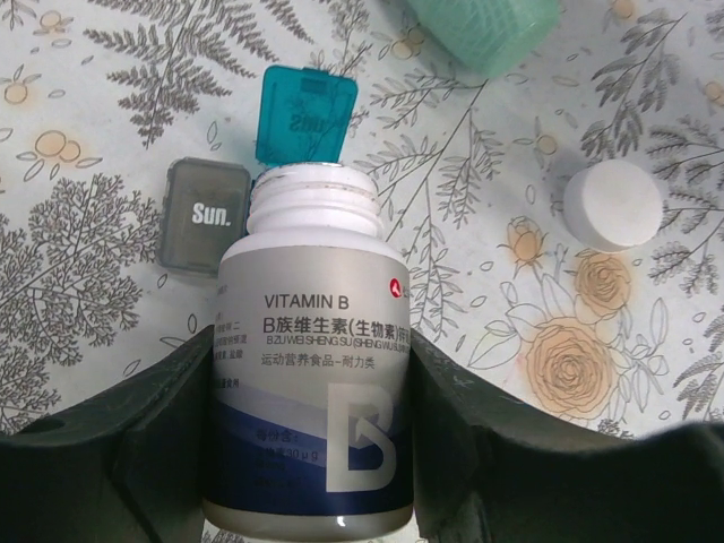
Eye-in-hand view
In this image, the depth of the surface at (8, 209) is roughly 0.17 metres.
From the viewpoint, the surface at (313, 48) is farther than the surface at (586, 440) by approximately 0.14 metres.
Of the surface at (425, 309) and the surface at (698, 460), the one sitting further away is the surface at (425, 309).
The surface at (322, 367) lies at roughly 0.10 metres from the camera.
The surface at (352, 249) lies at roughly 0.11 metres from the camera.
